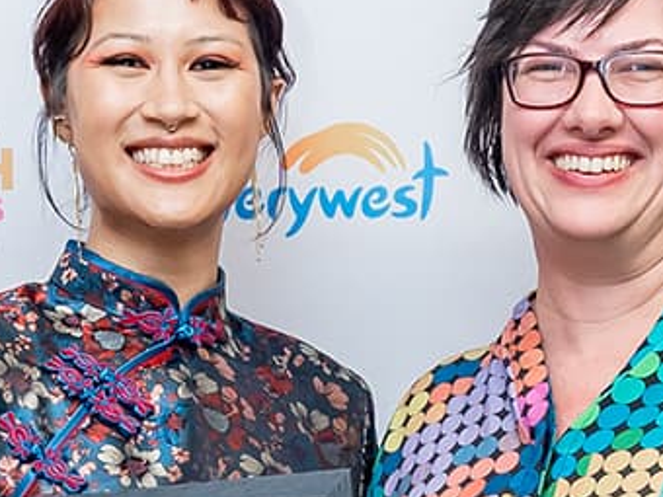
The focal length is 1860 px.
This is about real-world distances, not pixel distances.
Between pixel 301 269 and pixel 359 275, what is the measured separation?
7cm

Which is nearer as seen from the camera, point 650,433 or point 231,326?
point 650,433

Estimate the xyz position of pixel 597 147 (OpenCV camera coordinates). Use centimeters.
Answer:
(23, -9, 162)

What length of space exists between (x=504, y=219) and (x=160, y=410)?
73 centimetres

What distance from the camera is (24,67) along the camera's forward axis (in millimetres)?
2372

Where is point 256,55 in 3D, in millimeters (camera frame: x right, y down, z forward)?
(-74, -191, 1856)

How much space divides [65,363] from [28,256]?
673 millimetres

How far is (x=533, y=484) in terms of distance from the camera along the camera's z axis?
156 centimetres

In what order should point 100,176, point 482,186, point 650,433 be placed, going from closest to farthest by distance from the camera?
1. point 650,433
2. point 100,176
3. point 482,186

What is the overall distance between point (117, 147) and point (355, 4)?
2.09 ft

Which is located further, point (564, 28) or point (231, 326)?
point (231, 326)

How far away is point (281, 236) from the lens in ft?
7.77

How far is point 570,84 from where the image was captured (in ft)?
5.32

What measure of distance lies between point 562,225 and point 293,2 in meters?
0.82

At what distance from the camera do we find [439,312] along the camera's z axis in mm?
2356

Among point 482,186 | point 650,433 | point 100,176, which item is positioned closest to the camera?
point 650,433

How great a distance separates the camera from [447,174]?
92.3 inches

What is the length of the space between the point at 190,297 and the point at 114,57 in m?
0.24

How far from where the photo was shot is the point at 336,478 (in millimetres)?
1588

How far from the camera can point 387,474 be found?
1776 millimetres

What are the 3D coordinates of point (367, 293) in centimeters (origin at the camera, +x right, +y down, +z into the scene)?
(5, 6, 236)

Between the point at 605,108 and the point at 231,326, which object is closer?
the point at 605,108

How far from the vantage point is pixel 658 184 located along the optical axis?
1616 millimetres
